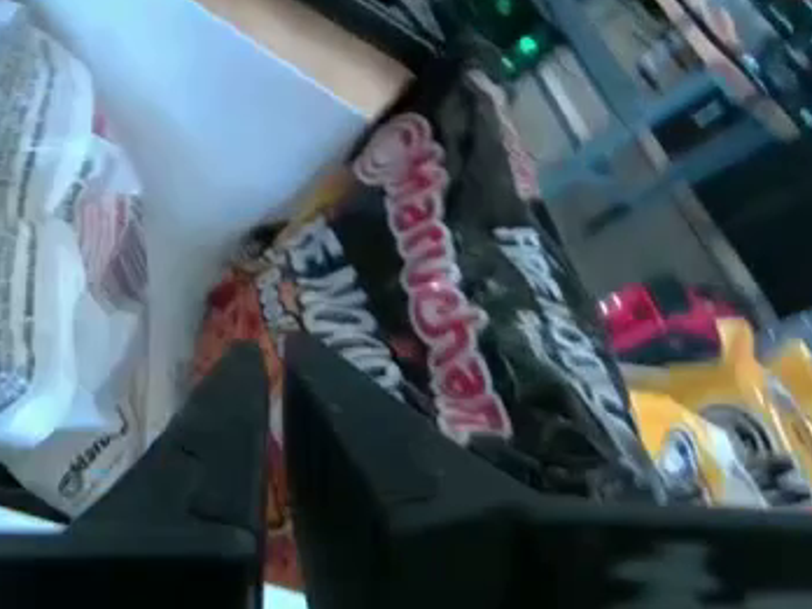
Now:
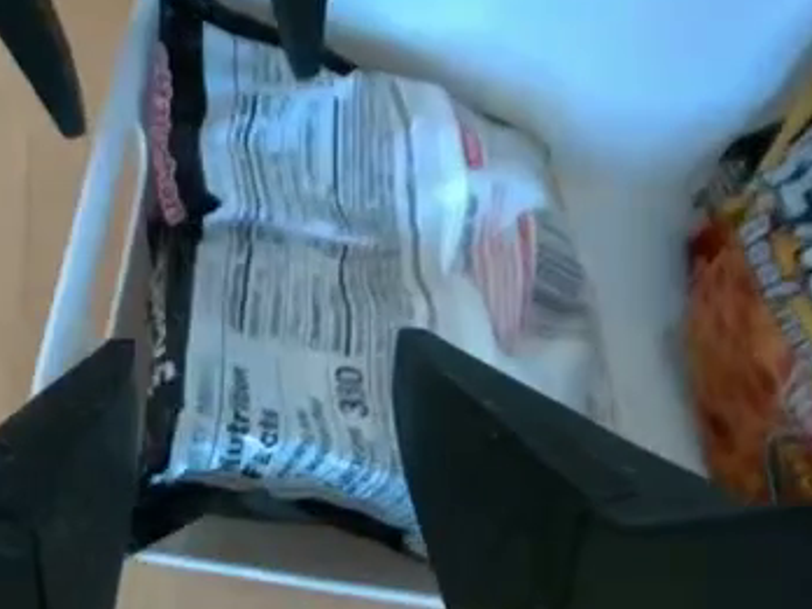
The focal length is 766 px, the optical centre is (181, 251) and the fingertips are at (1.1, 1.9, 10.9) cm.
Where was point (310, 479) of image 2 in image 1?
out of view
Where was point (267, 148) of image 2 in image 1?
out of view
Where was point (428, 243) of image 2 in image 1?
[39, 183]
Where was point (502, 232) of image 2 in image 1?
[104, 202]
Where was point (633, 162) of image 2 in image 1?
[185, 225]
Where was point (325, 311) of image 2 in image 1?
out of view
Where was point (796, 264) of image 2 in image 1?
[295, 303]
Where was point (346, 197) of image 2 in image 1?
out of view
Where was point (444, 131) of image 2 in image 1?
[81, 95]
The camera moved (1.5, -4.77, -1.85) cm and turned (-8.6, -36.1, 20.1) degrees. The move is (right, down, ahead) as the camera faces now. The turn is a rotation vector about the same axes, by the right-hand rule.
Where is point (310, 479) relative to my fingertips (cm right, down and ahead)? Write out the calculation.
Same point in image 1: out of view, so can't triangulate
Estimated depth ≈ 14.2 cm
Right of the camera = (x − centre x) × depth / focal length = (310 − 181) × 14.2 / 766 = 2.4 cm
Down from the camera = (y − centre y) × depth / focal length = (479 − 251) × 14.2 / 766 = 4.2 cm
Offset = (right, down, depth) − fingertips = (2.4, 4.2, 14.2) − (1.1, 1.9, 10.9) = (1.3, 2.3, 3.3) cm
Between the fingers? no
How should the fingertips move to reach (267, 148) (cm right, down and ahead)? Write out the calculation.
Same point in image 1: out of view, so can't triangulate
Estimated depth ≈ 17.4 cm
Right of the camera = (x − centre x) × depth / focal length = (267 − 181) × 17.4 / 766 = 2.0 cm
Down from the camera = (y − centre y) × depth / focal length = (148 − 251) × 17.4 / 766 = -2.3 cm
Offset = (right, down, depth) − fingertips = (2.0, -2.3, 17.4) − (1.1, 1.9, 10.9) = (0.9, -4.2, 6.5) cm
Between the fingers? no
